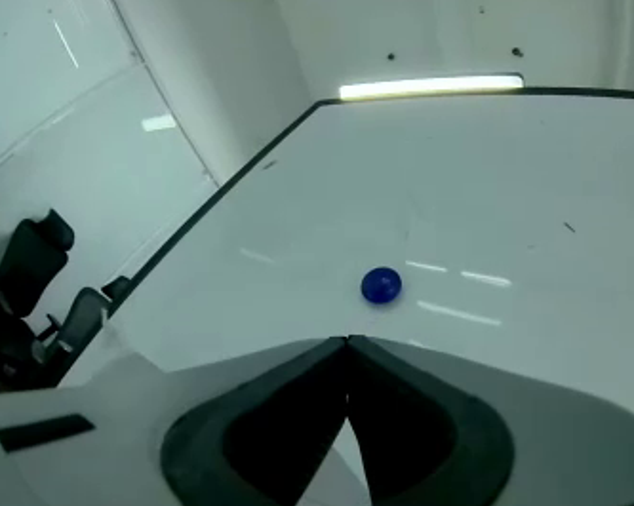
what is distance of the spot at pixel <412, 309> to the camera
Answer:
19.1 centimeters
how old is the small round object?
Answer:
can't tell from the photo
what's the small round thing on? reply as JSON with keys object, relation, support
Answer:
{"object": "small round thing", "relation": "on", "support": "white surface with a dark edge"}
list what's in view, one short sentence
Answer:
A blue round object, a glossy white surface with a dark edge, black chairs, a bright light strip and dark gripper fingers.
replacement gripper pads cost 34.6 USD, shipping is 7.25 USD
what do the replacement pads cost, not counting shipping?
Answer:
34.6 USD
